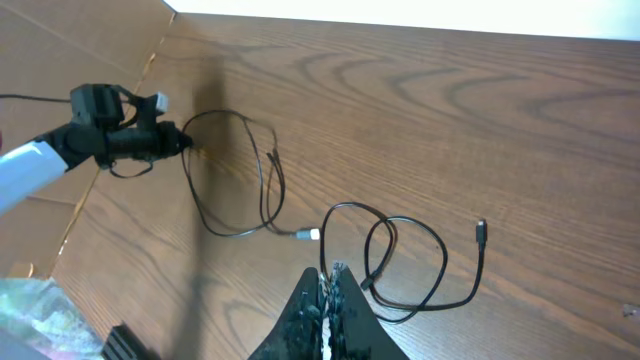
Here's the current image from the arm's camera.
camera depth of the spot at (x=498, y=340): 37.8 centimeters
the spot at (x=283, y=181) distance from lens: 58.3 centimeters
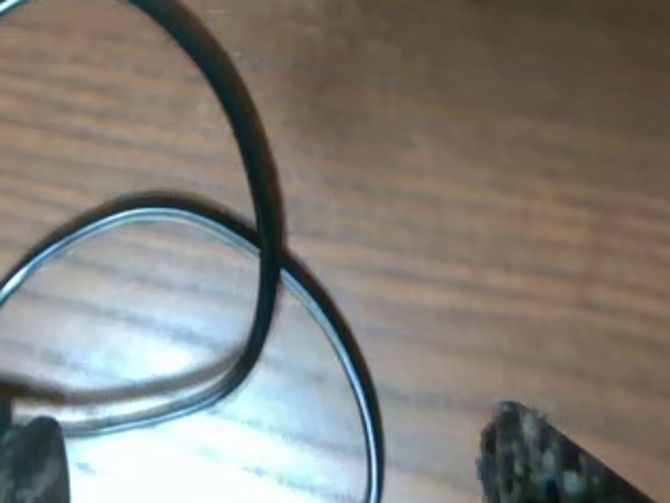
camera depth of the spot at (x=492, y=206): 17.5 centimeters
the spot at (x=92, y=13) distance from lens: 16.4 centimeters
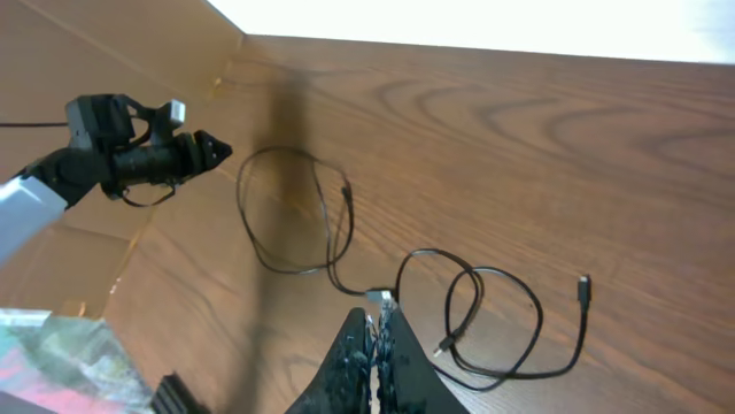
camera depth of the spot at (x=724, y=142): 38.0 centimeters
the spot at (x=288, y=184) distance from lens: 70.6 centimeters
